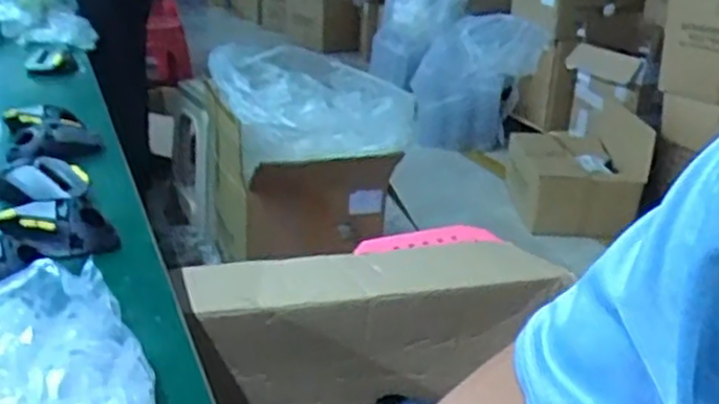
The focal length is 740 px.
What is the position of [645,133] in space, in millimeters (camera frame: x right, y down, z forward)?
(882, -212, 2280)

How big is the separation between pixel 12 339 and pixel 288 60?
1564mm

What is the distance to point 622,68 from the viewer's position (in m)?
2.328

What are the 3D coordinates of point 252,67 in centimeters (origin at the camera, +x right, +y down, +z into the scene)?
(-27.6, -34.6, 189.6)

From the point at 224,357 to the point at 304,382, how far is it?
0.094m

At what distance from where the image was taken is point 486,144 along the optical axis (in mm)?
2794

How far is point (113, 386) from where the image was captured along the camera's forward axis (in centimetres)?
46.5

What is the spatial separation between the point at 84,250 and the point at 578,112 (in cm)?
215.3

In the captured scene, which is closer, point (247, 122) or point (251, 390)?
point (251, 390)

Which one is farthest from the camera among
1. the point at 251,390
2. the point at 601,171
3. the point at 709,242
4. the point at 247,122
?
the point at 601,171

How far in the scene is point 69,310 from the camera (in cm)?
56.5

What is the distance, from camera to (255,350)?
29.83 inches

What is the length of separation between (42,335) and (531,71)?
2433 millimetres

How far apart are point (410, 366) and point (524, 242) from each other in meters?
1.392

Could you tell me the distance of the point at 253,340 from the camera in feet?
2.470

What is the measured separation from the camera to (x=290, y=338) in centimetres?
76.5

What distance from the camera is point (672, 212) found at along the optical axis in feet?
0.965

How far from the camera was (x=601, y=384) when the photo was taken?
12.10 inches

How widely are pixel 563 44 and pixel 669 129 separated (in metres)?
0.686

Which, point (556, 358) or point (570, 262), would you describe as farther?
point (570, 262)

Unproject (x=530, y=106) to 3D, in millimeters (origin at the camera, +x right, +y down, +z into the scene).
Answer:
(657, -368, 2832)

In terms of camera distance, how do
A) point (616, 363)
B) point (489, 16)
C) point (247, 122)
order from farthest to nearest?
1. point (489, 16)
2. point (247, 122)
3. point (616, 363)

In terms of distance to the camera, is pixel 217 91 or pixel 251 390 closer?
pixel 251 390
